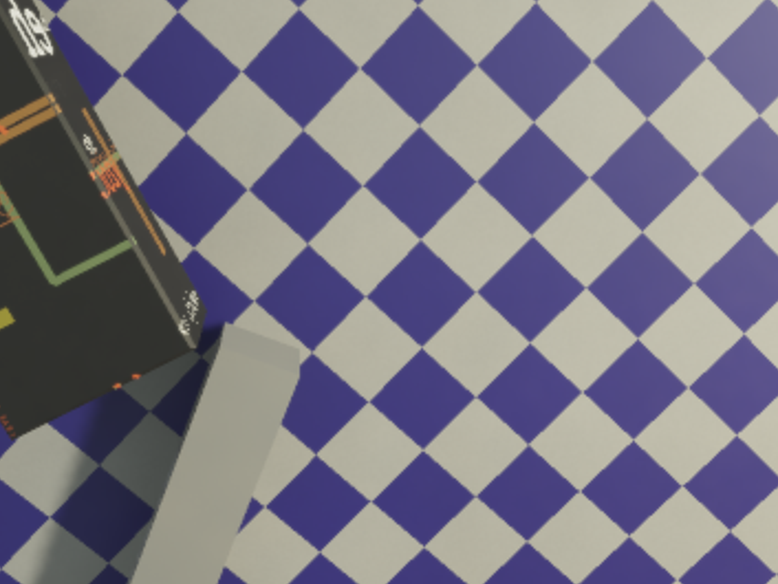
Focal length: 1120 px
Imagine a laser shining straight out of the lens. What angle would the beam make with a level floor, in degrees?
~75°
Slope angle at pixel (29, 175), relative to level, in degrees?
~0°
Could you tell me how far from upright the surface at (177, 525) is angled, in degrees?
~90°
